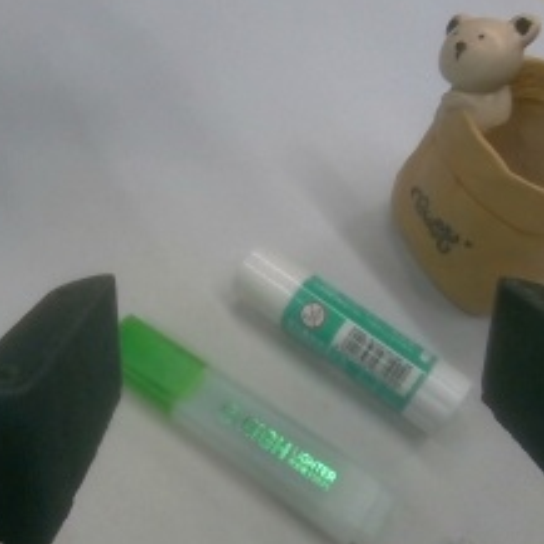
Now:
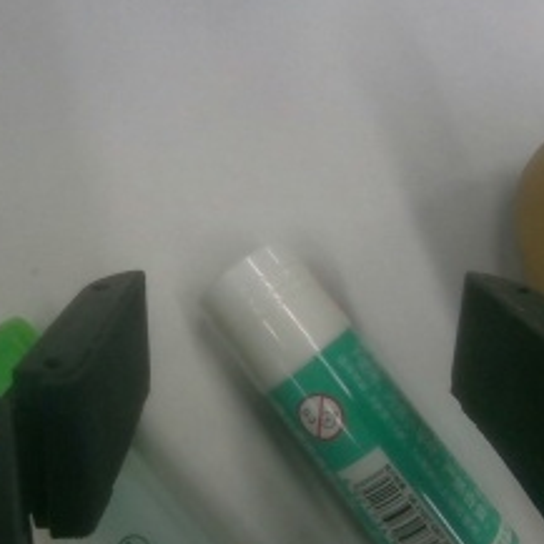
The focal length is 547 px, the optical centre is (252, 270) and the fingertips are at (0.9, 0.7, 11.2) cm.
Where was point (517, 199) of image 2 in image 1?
[391, 210]
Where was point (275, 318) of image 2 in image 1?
[274, 275]
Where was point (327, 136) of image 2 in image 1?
[277, 203]
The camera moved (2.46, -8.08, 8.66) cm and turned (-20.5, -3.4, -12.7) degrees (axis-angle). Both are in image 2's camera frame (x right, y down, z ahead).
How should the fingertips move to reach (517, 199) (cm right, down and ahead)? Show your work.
In image 1: (391, 210)
Lens distortion: small
Corrected for the turn = (391, 210) rotated by (20.5, 3.4, 12.7) degrees = (477, 35)
Disparity in y = 35 - 199 = -164 px
Pixels from centre = 35 - 270 = -235 px
Depth = (focal length * move down - pixels from centre * move ahead) / disparity = (547 * (-8.08) - (-235) * 8.66) / (-164) = (-4419.76 - (-2035.1)) / (-164) = -2384.66 / (-164) = 14.5 cm
Right of the camera = (x - centre x) * depth / focal length = (517 - 252) * 14.5 / 547 = 7.0 cm
Down from the camera = (y - centre y) * depth / focal length = (199 - 270) * 14.5 / 547 = -1.9 cm
Offset = (right, down, depth) - fingertips = (7.0, -1.9, 14.5) - (0.9, 0.7, 11.2) = (6.1, -2.6, 3.3) cm
Between the fingers? no
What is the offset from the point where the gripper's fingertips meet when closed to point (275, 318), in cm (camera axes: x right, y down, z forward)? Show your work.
In image 1: (274, 275)
Lens distortion: small
Corrected for the turn = (274, 275) rotated by (20.5, 3.4, 12.7) degrees = (330, 81)
Disparity in y = 81 - 318 = -237 px
Pixels from centre = 81 - 270 = -189 px
Depth = (focal length * move down - pixels from centre * move ahead) / disparity = (547 * (-8.08) - (-189) * 8.66) / (-237) = (-4419.76 - (-1636.74)) / (-237) = -2783.02 / (-237) = 11.7 cm
Right of the camera = (x - centre x) * depth / focal length = (275 - 252) * 11.7 / 547 = 0.5 cm
Down from the camera = (y - centre y) * depth / focal length = (318 - 270) * 11.7 / 547 = 1.0 cm
Offset = (right, down, depth) - fingertips = (0.5, 1.0, 11.7) - (0.9, 0.7, 11.2) = (-0.4, 0.3, 0.5) cm
Between the fingers? yes
